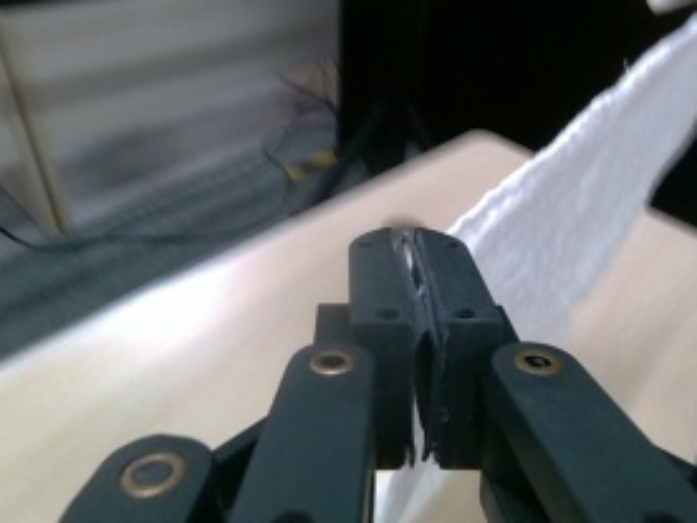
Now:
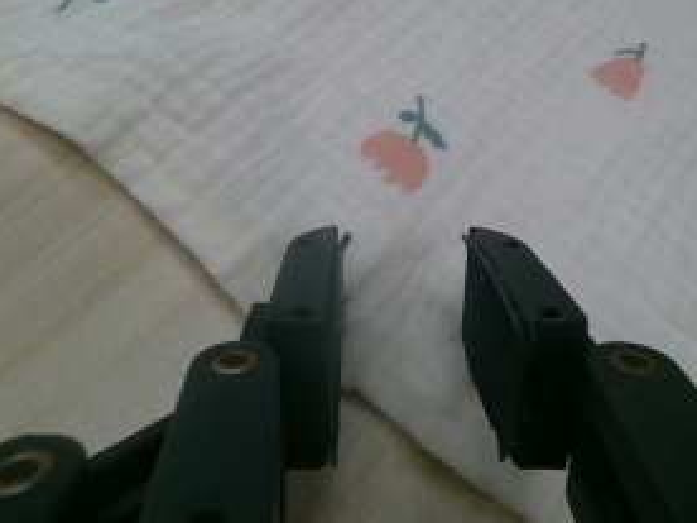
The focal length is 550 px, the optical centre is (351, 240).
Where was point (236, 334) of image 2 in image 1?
on the gripper
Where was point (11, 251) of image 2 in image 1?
out of view
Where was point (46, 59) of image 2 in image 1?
out of view
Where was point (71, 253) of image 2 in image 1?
out of view
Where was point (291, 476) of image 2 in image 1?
on the gripper
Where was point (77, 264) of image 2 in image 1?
out of view
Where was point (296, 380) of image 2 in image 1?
on the gripper
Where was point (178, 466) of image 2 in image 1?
on the gripper
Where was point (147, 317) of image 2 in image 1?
out of view
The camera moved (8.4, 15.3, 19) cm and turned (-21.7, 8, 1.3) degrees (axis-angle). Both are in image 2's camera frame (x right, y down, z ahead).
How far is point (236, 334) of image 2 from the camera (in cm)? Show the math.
In image 1: it moves with the camera, so can't triangulate
Depth: about 11.2 cm
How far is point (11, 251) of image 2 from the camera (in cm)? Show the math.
In image 1: out of view, so can't triangulate
Depth: about 11.3 cm
